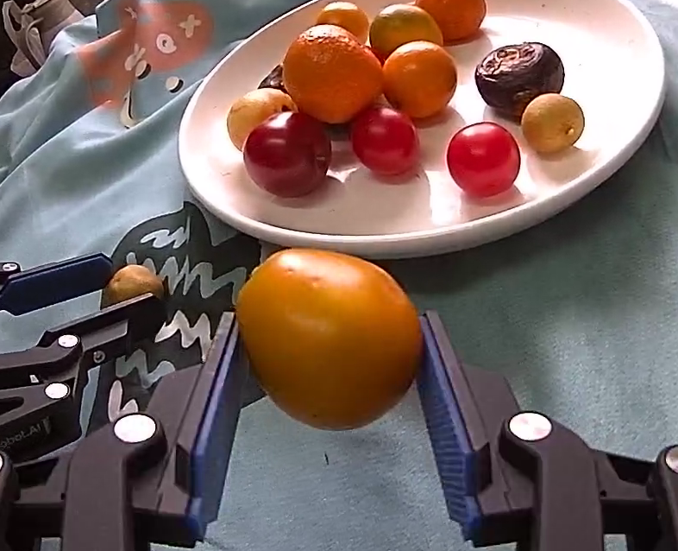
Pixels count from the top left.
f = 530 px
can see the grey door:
no
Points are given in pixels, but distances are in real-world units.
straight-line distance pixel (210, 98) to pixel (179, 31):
15.3 cm
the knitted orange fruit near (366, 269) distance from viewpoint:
not in frame
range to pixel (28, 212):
32.3 cm
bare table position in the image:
not visible
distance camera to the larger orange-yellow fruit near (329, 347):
10.2 cm
